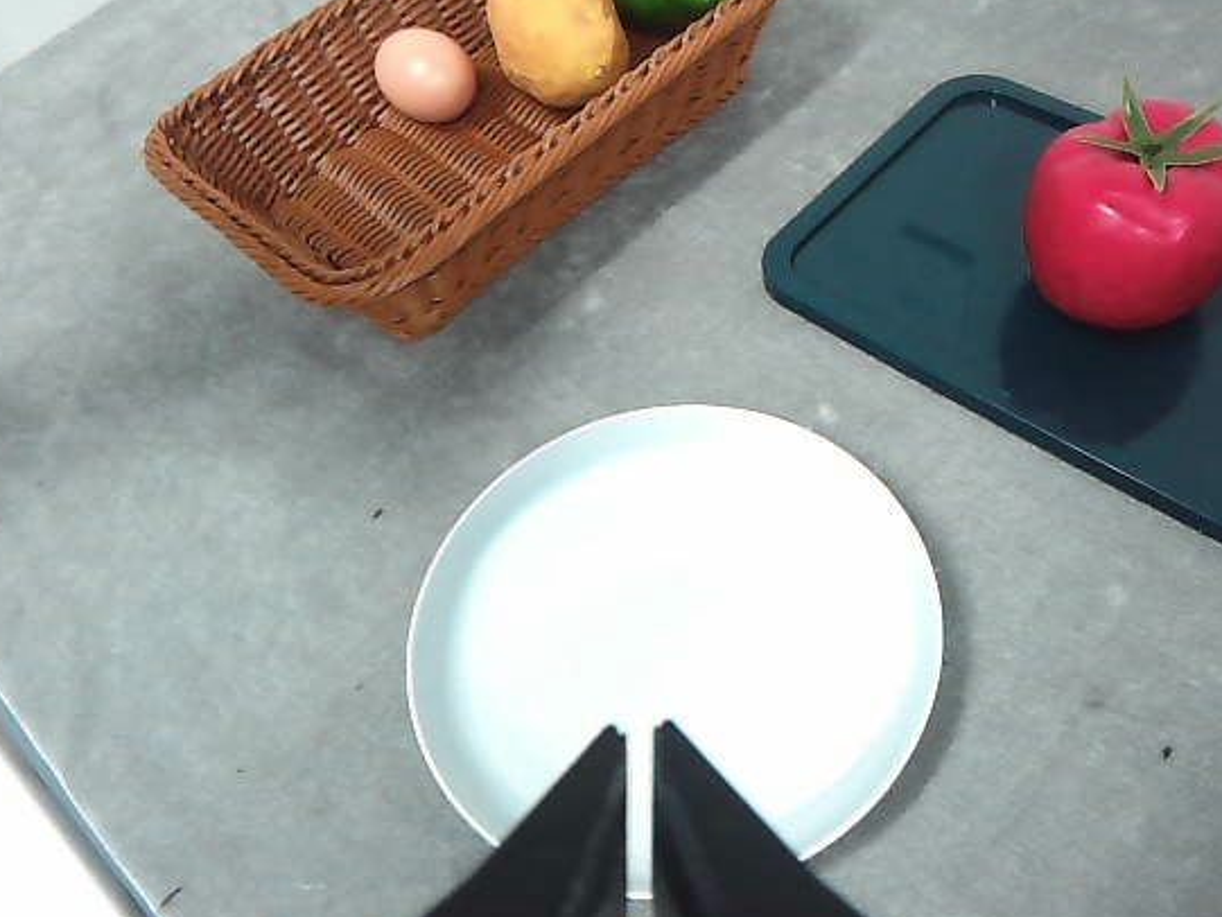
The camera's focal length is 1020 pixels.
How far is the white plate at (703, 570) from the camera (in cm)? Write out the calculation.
True size ≈ 18.6 cm
Edges: (413, 709), (932, 581)
Size in pixels = √((932 - 413)² + (709 - 581)²) = 535 px
Distance from the camera = focal length · true size / size in pixels = 1020 · 18.6 / 535 = 35.5 cm
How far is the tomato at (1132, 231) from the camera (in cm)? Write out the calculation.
True size ≈ 8.3 cm
Edges: (1106, 327), (1168, 100)
Size in pixels = √((1168 - 1106)² + (327 - 100)²) = 235 px
Distance from the camera = focal length · true size / size in pixels = 1020 · 8.3 / 235 = 36.0 cm
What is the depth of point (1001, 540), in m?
0.37
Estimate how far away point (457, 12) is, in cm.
54.6
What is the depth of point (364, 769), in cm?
36.4
